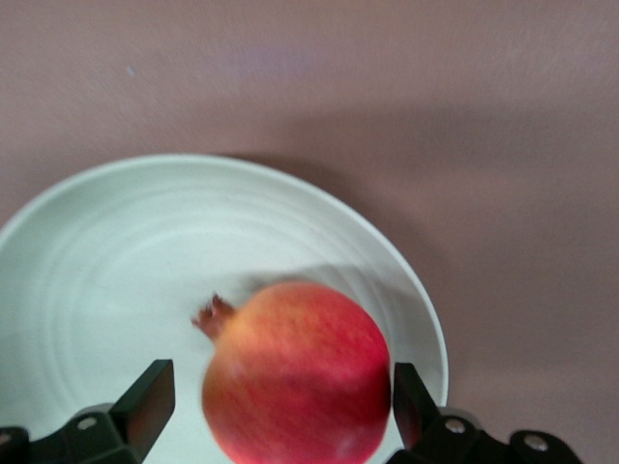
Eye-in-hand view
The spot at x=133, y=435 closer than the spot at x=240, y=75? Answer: yes
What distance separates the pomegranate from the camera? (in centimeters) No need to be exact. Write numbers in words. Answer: thirteen centimetres
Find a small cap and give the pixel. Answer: small cap not found
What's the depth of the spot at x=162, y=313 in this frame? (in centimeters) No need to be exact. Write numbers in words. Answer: twenty centimetres
